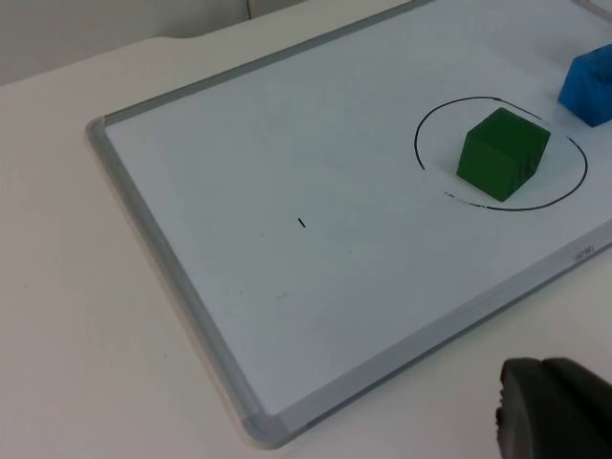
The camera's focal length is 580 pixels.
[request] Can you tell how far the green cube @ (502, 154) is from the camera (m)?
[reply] 0.482
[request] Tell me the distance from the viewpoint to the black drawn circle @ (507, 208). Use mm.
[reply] 506
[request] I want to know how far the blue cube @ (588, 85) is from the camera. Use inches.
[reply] 21.9
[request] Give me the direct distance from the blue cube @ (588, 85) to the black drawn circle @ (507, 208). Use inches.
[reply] 6.2
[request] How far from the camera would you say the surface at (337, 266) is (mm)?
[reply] 475
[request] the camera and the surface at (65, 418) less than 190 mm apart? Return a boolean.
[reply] false
